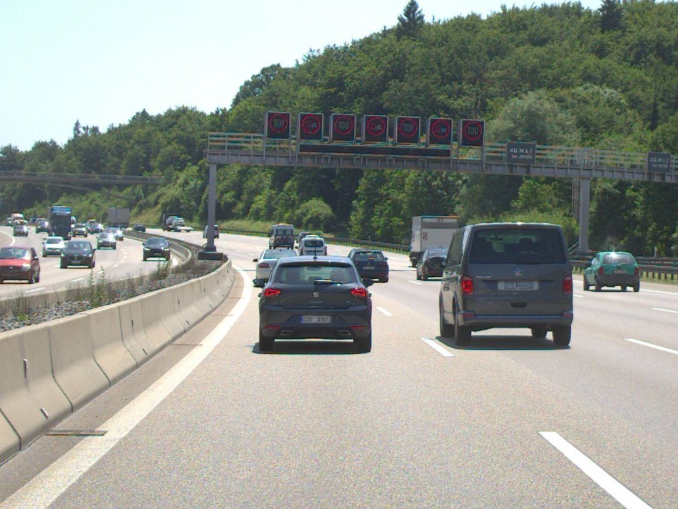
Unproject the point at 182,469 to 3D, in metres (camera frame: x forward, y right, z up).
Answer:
(13.80, -1.07, -1.47)

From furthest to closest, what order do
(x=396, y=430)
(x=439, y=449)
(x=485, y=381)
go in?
(x=485, y=381), (x=396, y=430), (x=439, y=449)

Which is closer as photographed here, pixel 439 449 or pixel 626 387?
pixel 439 449

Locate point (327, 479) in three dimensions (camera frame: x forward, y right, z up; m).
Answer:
(13.34, -0.07, -1.49)

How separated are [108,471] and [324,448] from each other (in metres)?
2.09

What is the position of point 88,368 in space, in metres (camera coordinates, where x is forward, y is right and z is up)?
(20.04, -2.49, -1.13)

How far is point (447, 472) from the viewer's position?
13.9m

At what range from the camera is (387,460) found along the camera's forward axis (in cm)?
1451

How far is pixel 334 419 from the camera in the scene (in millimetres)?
18051

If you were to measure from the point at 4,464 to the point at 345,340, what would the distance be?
51.2ft

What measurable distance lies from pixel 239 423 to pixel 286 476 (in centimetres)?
402

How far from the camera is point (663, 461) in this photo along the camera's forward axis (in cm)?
1457

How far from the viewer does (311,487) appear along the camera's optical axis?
12.9 meters

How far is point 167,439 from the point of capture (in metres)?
16.0

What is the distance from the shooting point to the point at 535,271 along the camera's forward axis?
99.5 ft

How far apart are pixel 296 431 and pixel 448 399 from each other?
3.51m

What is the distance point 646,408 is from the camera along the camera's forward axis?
19258 millimetres

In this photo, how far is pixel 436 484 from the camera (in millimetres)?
13077

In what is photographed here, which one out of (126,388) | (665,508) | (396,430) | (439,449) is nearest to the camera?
(665,508)

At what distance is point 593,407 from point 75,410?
16.5 ft

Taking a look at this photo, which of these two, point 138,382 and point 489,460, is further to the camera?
point 138,382

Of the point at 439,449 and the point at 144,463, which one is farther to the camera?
the point at 439,449

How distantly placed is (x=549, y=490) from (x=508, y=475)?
2.68 feet
